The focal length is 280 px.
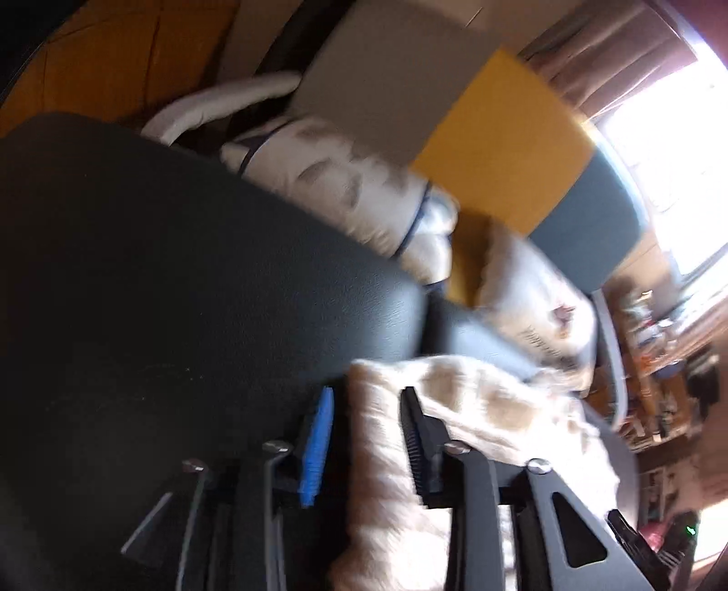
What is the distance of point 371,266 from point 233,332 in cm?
13.6

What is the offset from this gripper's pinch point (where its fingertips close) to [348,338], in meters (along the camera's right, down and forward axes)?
(-0.012, -0.018, 0.079)

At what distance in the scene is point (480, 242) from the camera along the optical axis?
728mm

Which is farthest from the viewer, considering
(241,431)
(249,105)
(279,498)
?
(249,105)

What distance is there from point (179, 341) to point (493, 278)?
0.630 meters

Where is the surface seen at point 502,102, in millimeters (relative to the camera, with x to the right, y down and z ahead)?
(334, -519, 469)

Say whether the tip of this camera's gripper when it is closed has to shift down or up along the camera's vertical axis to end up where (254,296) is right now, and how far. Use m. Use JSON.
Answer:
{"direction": "up", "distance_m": 0.049}

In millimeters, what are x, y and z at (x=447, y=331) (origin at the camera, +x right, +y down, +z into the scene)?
(79, 15, 258)

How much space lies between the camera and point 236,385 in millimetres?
159

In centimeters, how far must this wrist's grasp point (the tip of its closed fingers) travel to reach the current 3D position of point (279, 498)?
7.2

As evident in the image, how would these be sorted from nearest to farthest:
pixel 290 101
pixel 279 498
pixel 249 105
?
1. pixel 279 498
2. pixel 249 105
3. pixel 290 101

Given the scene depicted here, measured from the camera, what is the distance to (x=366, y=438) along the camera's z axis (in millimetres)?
148

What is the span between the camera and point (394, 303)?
0.246 metres

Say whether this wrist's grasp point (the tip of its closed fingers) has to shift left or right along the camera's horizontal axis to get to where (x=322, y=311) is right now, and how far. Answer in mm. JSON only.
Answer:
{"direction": "left", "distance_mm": 31}

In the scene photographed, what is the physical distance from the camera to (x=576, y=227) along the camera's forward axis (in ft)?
2.046

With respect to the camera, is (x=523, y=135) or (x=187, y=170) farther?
(x=523, y=135)

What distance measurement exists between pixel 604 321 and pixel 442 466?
0.959 meters

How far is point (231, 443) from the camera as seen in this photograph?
0.142 m

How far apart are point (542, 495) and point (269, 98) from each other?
72.8 cm

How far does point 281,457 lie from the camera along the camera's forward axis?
74 mm

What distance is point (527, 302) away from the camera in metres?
0.566

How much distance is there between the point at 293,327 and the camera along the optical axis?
195 mm

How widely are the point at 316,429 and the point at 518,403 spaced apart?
199mm

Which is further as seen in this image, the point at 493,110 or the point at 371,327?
the point at 493,110

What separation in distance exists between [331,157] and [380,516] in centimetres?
52.8

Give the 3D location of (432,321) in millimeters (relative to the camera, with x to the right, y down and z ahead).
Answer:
(63, 6, 256)
